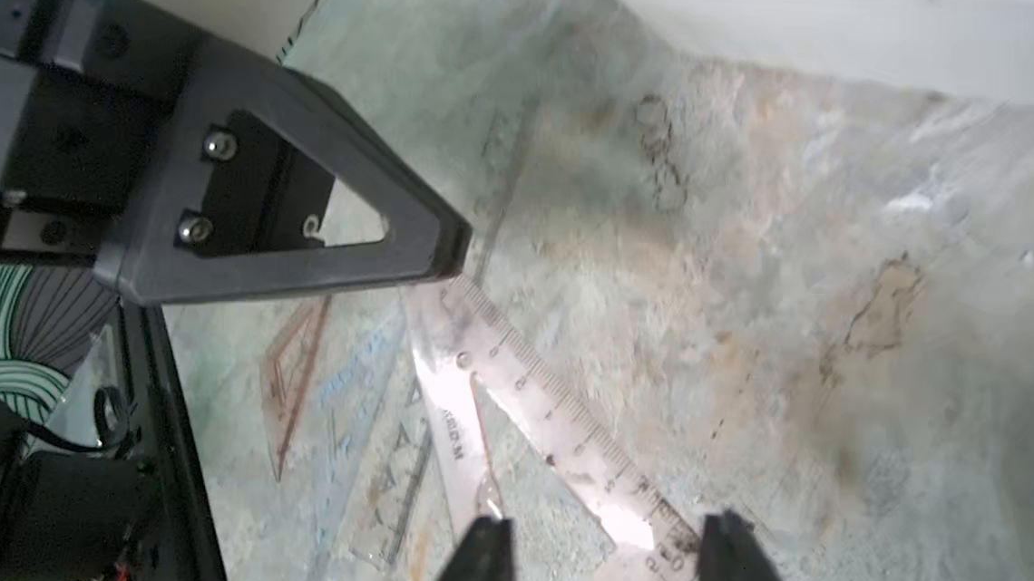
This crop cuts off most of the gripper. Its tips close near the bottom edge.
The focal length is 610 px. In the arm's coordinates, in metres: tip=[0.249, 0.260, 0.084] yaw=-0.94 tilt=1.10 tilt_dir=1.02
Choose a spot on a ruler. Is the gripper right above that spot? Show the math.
Ruler: at (558, 434)
Spot straight below the gripper: (801, 557)
Error right in the image ≈ -0.080 m
Error up in the image ≈ 0.035 m
Image right, in the arm's axes = (cos(yaw), sin(yaw)) = (cos(-0.94), sin(-0.94)) = (0.590, -0.808)
Image up, in the arm's axes = (-sin(yaw), cos(yaw)) = (0.808, 0.590)
Move = error right × image right + error up × image up = -0.080 × (0.590, -0.808) + 0.035 × (0.808, 0.590) = (-0.019, 0.085) m
New position = tip + move = (0.249, 0.260) + (-0.019, 0.085) = (0.230, 0.345) m
Distance to move = √((-0.019)² + 0.085²) = 0.087 m
Lined up (within 0.02 m)? 0.087 ≥ 0.02, so no
